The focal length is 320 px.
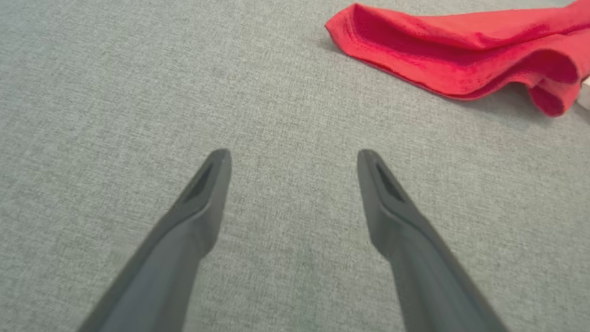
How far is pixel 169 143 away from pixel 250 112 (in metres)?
0.04

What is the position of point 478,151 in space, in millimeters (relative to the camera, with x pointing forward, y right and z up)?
(187, 107, 9)

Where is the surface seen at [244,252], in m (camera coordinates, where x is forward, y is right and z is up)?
(0.141, -0.022, -0.037)

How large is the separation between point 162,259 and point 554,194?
0.686 feet

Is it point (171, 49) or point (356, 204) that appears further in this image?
point (171, 49)

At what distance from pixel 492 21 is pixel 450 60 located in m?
0.05

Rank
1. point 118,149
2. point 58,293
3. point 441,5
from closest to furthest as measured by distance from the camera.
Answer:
point 58,293
point 118,149
point 441,5

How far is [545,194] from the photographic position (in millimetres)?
182

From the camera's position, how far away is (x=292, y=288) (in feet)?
0.46

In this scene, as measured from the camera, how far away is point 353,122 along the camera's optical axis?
18.1 centimetres

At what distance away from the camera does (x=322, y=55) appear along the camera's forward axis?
0.671 ft

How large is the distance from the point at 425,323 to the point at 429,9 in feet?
0.90

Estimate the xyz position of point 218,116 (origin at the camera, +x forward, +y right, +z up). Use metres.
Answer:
(0.167, -0.041, 0.027)

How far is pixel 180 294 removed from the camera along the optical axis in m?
0.07

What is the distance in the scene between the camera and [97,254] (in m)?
0.13

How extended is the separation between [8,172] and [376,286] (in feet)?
0.57

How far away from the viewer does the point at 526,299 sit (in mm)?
154

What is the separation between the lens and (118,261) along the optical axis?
5.11 inches

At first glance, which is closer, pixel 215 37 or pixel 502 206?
pixel 502 206

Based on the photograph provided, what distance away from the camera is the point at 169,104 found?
0.17m

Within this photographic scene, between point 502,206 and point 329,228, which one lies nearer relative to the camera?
point 329,228

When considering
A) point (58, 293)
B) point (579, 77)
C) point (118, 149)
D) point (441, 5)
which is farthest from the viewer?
point (441, 5)

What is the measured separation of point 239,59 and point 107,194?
0.11 m
